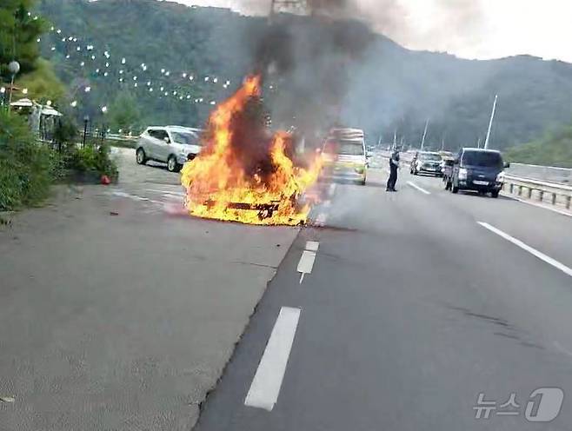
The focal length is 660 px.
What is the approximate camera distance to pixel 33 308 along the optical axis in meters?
5.35

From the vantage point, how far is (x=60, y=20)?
5856 centimetres

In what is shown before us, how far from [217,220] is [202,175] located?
1.01m

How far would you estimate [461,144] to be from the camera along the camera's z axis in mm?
73500

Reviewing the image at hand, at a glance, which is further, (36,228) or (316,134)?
(316,134)

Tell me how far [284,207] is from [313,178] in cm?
127

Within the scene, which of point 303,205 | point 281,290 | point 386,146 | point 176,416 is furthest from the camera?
point 386,146

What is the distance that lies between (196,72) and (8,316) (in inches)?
1095

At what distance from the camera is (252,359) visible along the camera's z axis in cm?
449

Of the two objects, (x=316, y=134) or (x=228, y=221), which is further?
(x=316, y=134)

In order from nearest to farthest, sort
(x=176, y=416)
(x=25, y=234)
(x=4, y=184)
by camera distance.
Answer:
(x=176, y=416), (x=25, y=234), (x=4, y=184)

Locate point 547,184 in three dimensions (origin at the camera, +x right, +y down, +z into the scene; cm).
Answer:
(999, -118, 2533)

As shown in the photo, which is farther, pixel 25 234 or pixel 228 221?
pixel 228 221

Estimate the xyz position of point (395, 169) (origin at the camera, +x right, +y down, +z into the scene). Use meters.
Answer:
(3.82, -1.62, 23.02)

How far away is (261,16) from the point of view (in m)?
13.9

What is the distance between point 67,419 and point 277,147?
924 centimetres

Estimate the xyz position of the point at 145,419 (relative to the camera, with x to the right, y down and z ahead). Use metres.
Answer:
(-0.72, 1.04, 3.39)

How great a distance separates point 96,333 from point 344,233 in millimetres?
7023

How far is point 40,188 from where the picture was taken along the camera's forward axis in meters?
12.3

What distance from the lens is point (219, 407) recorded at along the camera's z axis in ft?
11.9

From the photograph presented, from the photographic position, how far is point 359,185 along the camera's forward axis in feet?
84.7

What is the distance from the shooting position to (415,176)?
3969 centimetres

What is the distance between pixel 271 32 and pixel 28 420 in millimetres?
11870
